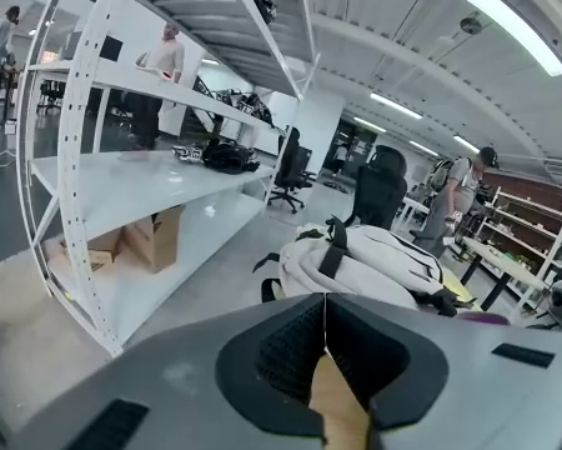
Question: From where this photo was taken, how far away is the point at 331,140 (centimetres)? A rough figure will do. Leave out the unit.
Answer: 494

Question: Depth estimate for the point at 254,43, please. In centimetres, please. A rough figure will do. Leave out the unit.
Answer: 79

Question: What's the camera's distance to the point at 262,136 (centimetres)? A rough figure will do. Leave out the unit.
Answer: 521

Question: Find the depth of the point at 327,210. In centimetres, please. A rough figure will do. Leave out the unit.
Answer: 335

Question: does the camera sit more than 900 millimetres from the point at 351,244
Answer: no

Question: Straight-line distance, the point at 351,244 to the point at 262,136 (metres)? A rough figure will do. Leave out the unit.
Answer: 5.54

